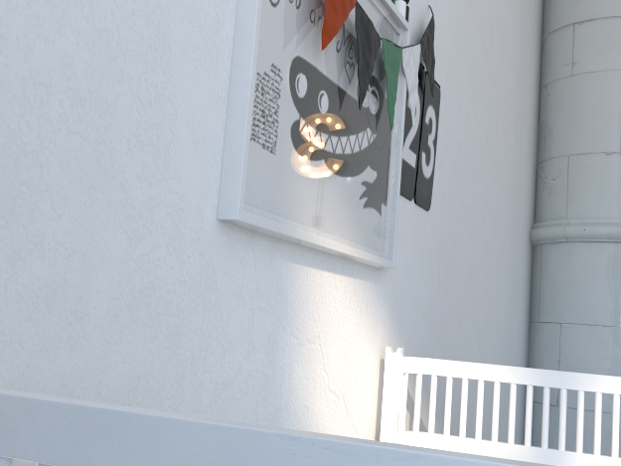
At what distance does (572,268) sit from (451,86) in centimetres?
147

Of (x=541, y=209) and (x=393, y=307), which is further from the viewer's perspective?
(x=541, y=209)

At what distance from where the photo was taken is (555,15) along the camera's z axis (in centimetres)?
371

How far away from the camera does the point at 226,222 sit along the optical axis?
3.61 feet

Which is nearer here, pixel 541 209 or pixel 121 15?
pixel 121 15

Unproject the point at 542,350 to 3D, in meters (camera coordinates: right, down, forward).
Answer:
(0.92, 0.46, 3.56)

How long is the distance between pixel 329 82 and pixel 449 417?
29.8 inches

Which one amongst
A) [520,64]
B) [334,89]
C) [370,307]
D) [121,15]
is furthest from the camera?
[520,64]

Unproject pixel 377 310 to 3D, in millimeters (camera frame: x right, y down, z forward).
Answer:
(128, 149, 1718)

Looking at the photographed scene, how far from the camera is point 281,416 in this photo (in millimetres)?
1296

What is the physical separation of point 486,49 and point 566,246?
3.68 feet

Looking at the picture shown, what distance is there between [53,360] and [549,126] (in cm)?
317

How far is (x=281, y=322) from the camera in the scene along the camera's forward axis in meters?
1.28

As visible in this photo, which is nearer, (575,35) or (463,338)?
(463,338)

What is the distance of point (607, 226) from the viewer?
337 centimetres

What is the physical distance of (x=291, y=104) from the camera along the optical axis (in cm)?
122

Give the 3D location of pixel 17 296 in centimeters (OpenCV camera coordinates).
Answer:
(-25, 5, 75)

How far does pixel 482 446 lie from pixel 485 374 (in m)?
0.14

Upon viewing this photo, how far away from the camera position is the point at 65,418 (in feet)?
1.47

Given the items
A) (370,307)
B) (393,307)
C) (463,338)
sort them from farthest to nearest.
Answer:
1. (463,338)
2. (393,307)
3. (370,307)

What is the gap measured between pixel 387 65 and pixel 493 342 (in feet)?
5.15

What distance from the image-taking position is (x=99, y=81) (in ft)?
2.76

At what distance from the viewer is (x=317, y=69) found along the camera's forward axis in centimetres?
131
